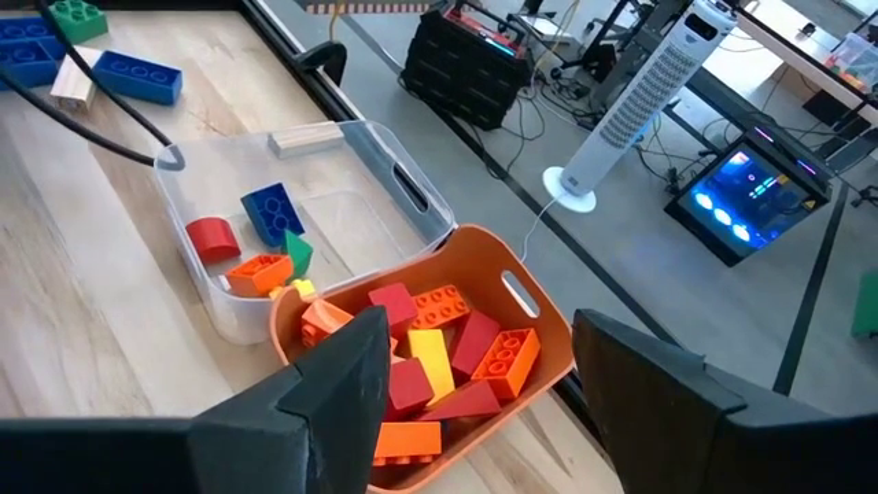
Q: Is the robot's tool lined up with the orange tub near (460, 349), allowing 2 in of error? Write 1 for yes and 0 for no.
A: 0
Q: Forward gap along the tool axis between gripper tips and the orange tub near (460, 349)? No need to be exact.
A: 22 cm
